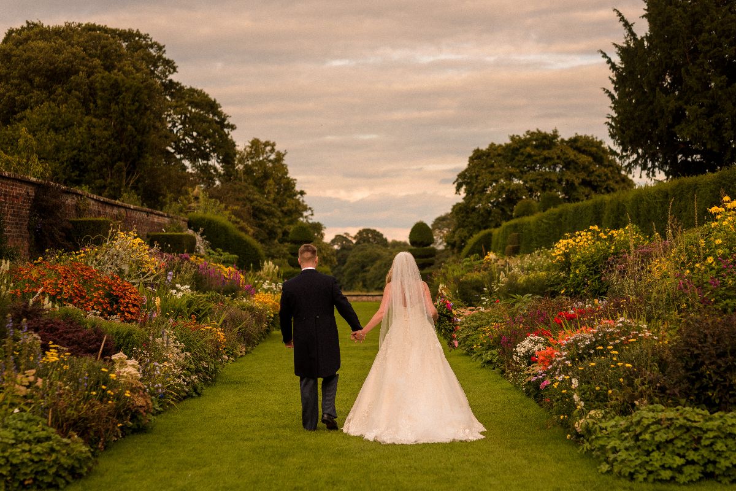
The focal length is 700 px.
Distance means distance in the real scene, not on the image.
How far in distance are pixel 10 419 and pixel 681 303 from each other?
721cm

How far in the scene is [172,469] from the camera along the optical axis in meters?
5.68

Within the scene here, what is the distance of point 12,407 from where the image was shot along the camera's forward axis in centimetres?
544

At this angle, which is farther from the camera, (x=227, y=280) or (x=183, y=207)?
(x=183, y=207)

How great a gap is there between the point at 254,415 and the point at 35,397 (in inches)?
110

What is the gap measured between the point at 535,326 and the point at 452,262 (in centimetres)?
2331

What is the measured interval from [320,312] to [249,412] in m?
1.76

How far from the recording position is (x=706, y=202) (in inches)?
494

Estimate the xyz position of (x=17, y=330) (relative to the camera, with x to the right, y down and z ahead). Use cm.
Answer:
(-326, 79, 652)

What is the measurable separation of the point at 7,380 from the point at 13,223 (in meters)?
8.78

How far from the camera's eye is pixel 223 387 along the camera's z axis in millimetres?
9711

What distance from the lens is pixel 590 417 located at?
602 cm

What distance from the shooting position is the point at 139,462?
19.1ft

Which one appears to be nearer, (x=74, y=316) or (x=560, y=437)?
(x=560, y=437)

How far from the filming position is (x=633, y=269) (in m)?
9.76

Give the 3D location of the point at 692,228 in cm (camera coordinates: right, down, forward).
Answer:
(552, -29, 1191)

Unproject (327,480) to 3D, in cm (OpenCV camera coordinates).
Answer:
(-31, 178, 532)

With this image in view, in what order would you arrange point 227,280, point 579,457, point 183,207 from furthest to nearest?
point 183,207
point 227,280
point 579,457

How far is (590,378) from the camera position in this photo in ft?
21.5

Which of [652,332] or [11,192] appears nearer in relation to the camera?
[652,332]

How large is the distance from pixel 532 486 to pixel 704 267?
4936 millimetres

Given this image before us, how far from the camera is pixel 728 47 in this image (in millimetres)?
22953

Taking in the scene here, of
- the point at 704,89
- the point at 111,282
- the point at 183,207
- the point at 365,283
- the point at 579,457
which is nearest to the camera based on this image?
the point at 579,457
